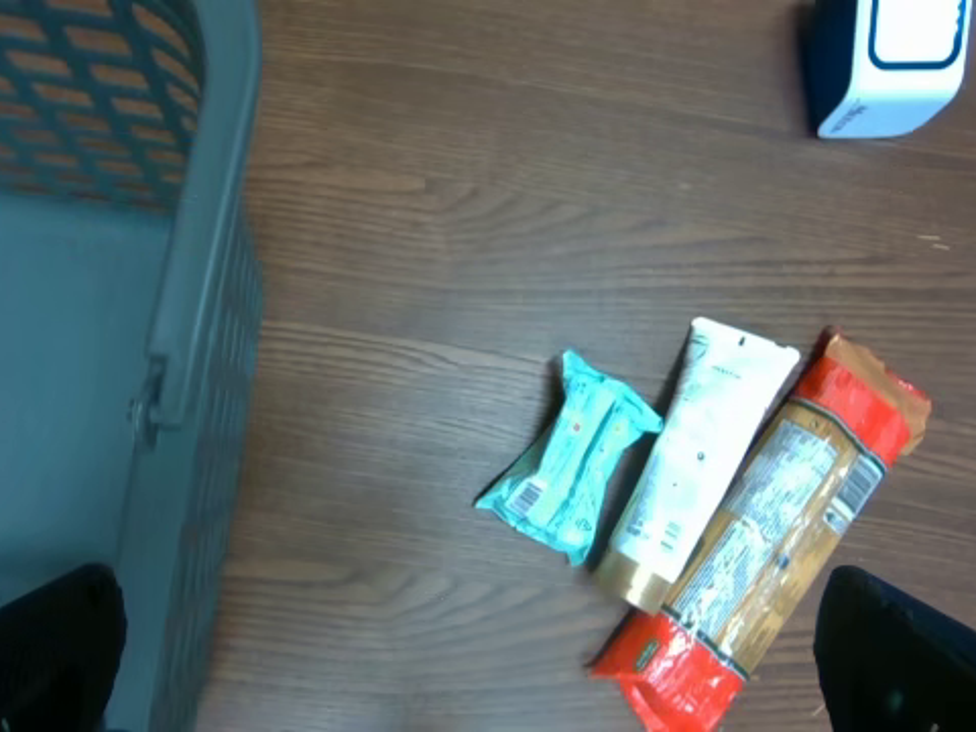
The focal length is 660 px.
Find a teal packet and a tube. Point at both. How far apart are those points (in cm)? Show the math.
Teal packet: pixel (545, 497), depth ≈ 44.3 cm
Tube: pixel (739, 364), depth ≈ 46.3 cm
Gap in the image plane ≈ 16.5 cm
Depth gap = 46.3 - 44.3 = 2.0 cm
Straight-line distance = √(gap in the image plane² + depth gap²) = √(16.5² + 2.0²) = 16.6 cm
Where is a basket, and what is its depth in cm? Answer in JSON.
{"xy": [35, 271], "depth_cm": 45.1}
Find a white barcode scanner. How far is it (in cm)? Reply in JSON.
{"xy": [885, 51], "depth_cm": 47.0}
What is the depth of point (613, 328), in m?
0.492
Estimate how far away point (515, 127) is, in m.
0.506
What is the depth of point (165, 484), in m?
0.207
